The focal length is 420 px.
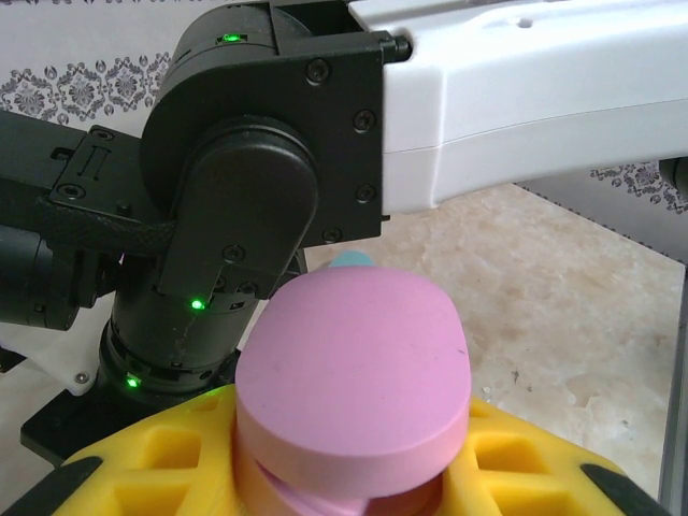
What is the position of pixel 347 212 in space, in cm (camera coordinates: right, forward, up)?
(0.3, 12.6, 1.5)

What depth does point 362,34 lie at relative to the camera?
10.8 centimetres

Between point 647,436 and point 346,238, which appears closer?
point 346,238

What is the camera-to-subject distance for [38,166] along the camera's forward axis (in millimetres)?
127

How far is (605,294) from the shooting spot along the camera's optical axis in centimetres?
51.7

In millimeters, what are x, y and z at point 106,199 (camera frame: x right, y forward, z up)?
(-69, 126, 19)

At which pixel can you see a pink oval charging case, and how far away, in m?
(355, 376), 0.065 m

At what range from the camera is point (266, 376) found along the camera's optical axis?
66 millimetres

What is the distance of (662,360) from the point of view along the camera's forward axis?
0.444 m

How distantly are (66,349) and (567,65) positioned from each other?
0.233m

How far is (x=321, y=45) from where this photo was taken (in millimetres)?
102

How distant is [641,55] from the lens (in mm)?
119

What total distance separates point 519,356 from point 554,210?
1.111 feet

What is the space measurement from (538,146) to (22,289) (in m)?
0.171

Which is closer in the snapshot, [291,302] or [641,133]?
[291,302]

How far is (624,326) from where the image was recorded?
0.476m

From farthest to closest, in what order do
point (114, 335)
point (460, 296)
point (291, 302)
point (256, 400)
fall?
point (460, 296)
point (114, 335)
point (291, 302)
point (256, 400)
